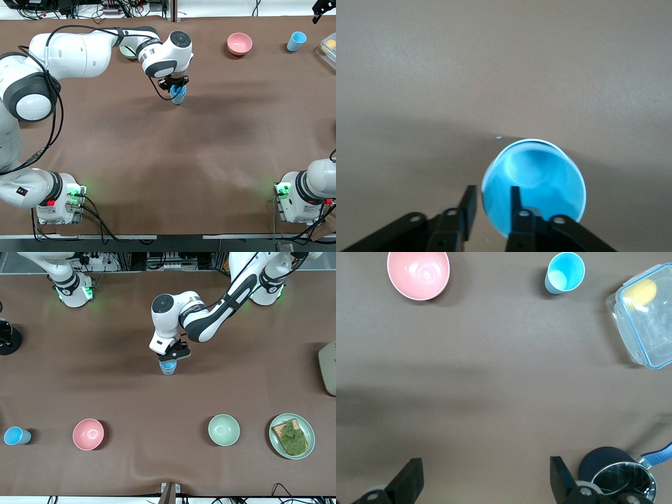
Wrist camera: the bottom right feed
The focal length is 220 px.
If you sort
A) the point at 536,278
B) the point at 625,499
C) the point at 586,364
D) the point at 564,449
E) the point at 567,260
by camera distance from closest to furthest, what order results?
1. the point at 625,499
2. the point at 567,260
3. the point at 536,278
4. the point at 586,364
5. the point at 564,449

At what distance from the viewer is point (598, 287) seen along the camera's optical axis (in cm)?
52.7

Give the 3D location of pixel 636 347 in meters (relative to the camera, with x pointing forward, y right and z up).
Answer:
(0.491, 0.300, 0.070)

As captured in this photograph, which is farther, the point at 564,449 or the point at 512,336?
the point at 564,449

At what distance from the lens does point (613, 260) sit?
51.7cm

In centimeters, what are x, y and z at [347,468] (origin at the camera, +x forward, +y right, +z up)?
(59.3, -44.1, -25.4)

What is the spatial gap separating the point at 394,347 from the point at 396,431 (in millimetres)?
225

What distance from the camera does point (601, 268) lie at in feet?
1.704

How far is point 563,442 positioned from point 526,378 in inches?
8.21

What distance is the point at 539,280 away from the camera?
52.1cm

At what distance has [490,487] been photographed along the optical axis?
61.4cm

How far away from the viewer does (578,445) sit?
0.596 m

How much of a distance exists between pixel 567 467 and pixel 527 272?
52.8 cm

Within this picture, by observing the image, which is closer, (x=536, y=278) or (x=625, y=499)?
(x=625, y=499)

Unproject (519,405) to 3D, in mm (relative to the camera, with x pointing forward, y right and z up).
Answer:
(572, 41, -72)

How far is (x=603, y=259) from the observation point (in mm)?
516

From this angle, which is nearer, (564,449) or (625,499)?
(625,499)

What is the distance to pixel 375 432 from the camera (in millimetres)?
577

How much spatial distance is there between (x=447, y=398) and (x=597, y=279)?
18.79 inches

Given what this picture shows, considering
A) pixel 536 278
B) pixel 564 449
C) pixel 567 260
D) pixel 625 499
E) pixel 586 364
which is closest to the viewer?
pixel 625 499

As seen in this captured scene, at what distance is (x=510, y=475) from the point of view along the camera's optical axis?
608 millimetres

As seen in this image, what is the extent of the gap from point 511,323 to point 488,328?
0.195 ft

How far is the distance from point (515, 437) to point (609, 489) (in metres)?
0.269
